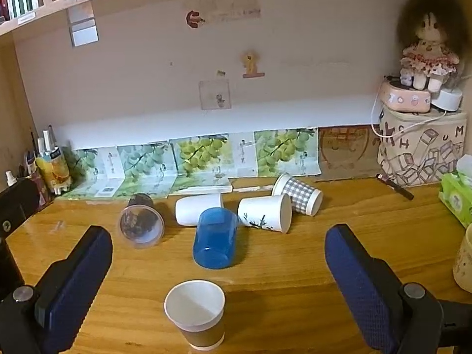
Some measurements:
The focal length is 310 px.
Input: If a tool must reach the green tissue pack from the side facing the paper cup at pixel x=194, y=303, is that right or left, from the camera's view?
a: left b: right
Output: a
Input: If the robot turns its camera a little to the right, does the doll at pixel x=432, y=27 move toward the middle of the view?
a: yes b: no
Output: a
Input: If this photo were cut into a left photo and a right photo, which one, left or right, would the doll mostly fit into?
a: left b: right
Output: b
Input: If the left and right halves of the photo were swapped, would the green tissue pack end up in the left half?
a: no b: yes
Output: b
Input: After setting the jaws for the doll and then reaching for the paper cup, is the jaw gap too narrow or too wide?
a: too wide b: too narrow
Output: a
